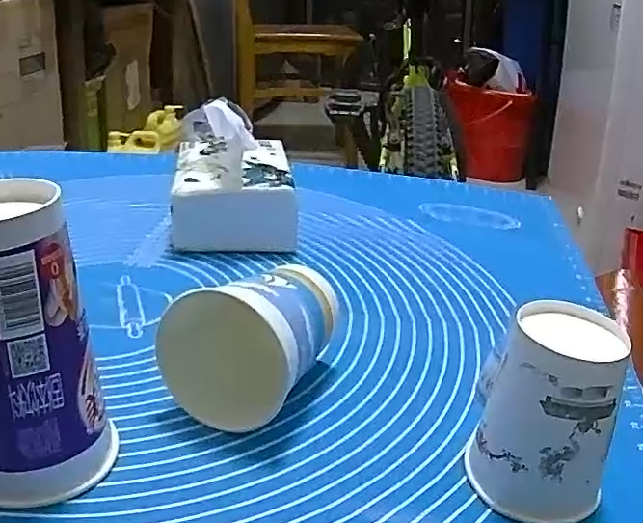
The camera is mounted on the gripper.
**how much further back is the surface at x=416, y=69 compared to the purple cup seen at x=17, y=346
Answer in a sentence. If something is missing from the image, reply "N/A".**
Subtracting the depth of the purple cup seen at x=17, y=346 from that of the surface at x=416, y=69 gives 103.1 cm.

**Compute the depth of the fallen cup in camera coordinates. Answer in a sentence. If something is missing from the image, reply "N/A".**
Looking through the camera, the fallen cup is about 31.9 cm away.

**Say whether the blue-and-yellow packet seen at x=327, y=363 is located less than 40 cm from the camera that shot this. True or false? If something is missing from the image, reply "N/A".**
N/A

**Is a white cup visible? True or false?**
true

